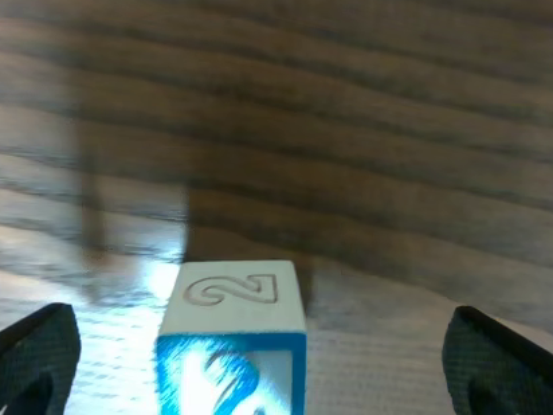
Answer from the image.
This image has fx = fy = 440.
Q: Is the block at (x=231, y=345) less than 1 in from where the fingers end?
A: Yes.
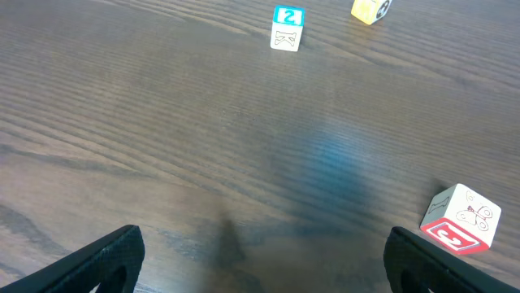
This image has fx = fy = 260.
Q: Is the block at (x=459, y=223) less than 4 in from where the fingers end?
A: No.
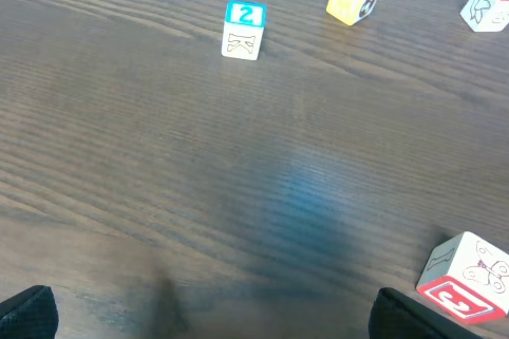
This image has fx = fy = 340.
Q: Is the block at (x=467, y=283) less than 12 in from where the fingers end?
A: Yes.
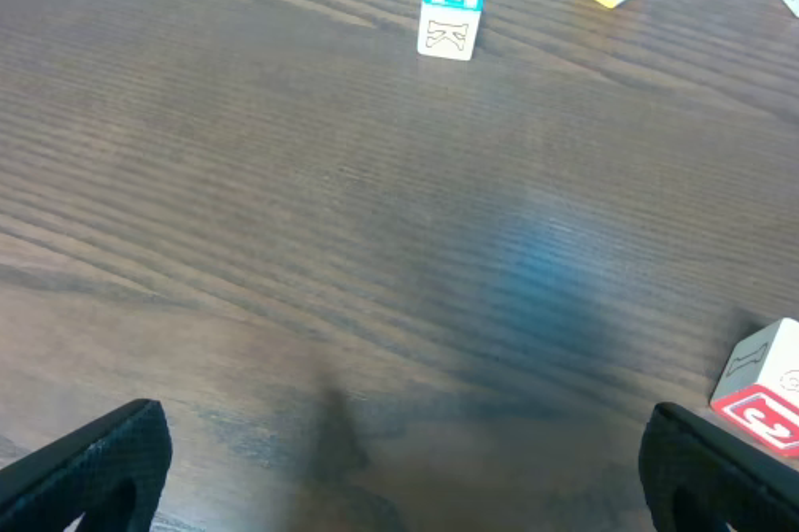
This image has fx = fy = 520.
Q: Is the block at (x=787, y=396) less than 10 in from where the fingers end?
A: Yes.
